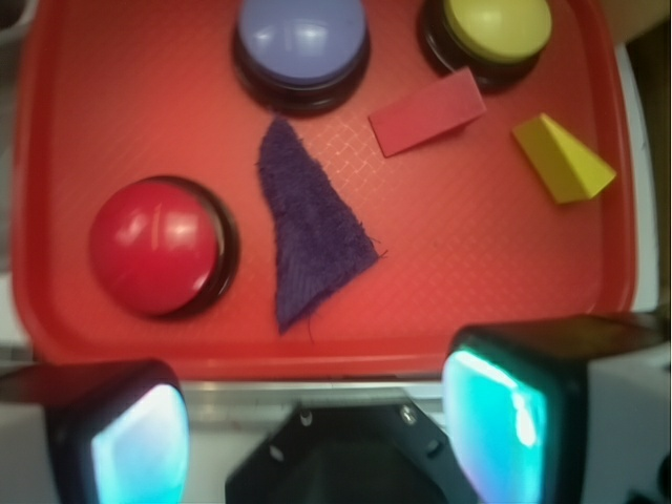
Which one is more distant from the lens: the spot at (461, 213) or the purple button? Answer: the spot at (461, 213)
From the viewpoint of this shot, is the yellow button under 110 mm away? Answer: no
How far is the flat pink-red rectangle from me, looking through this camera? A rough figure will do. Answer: about 211 mm
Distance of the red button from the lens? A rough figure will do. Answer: about 179 mm
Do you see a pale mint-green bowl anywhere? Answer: no
